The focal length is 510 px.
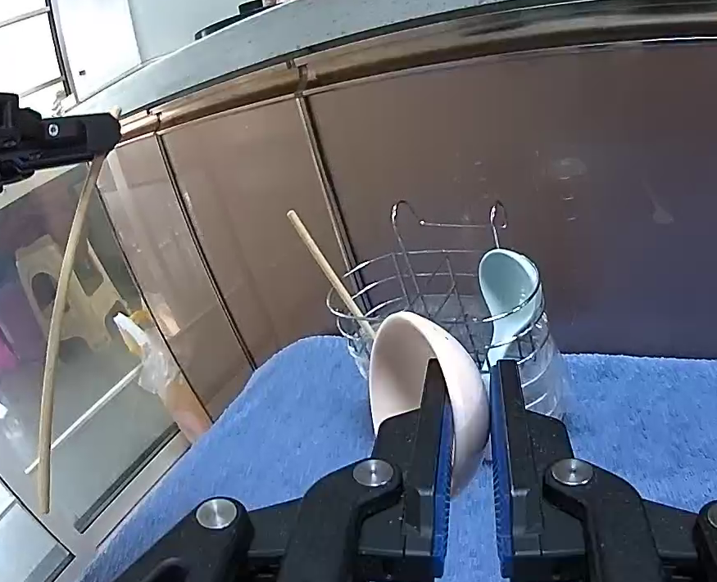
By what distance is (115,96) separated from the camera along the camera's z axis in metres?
0.585

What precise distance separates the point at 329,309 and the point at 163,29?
39.6cm

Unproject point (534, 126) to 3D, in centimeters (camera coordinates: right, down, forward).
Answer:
(12.1, -11.5, 32.3)

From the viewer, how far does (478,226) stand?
396 mm

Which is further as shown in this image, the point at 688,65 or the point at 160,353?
the point at 160,353

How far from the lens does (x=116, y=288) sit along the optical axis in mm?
1084

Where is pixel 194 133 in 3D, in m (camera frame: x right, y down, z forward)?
(-0.193, -0.172, 0.536)

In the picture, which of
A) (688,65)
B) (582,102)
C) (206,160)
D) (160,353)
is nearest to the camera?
(688,65)

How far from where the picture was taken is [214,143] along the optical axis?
0.526 meters

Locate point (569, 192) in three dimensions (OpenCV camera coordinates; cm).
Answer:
(15.1, -7.0, 33.6)

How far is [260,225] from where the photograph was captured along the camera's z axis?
55.2 centimetres

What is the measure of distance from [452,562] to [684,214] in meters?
0.283

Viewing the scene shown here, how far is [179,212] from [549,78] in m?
0.502

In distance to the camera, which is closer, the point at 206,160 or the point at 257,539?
the point at 257,539

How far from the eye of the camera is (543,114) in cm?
31.5

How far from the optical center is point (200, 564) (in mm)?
62

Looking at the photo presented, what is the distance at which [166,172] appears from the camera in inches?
24.06

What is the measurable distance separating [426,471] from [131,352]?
1.165m

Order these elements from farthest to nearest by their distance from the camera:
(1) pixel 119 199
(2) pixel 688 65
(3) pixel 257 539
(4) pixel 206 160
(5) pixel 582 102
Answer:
(1) pixel 119 199 → (4) pixel 206 160 → (5) pixel 582 102 → (2) pixel 688 65 → (3) pixel 257 539

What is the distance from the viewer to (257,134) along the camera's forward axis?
480mm

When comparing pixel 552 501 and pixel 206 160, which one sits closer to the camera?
pixel 552 501

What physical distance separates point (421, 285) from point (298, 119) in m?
0.191

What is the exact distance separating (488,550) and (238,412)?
0.293 meters
